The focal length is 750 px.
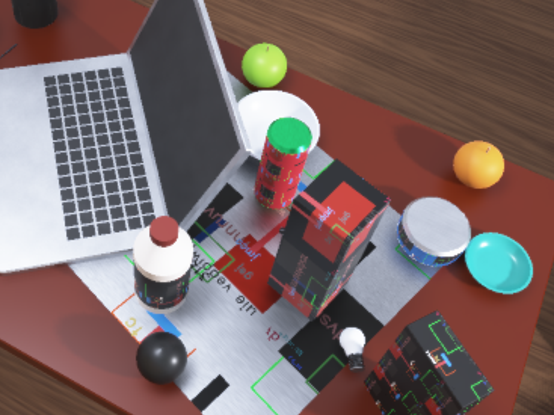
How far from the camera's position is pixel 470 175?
1002 mm

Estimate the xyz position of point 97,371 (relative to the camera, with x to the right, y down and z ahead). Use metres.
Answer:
(-0.200, 0.183, 0.833)

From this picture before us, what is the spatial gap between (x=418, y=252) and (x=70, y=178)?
0.444m

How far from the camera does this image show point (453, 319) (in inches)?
36.83

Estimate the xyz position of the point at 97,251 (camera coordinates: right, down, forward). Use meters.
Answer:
(-0.217, 0.053, 0.893)

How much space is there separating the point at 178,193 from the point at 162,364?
0.210m

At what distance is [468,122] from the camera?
83.09 inches

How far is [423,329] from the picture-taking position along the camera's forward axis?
73.3 cm

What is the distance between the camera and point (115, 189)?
939mm

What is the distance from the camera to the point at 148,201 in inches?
36.96

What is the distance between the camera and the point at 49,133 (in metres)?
0.968

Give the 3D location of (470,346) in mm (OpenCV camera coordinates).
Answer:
(222, 160, 921)

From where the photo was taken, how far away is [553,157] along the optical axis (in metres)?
2.089

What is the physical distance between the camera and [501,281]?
0.968 metres
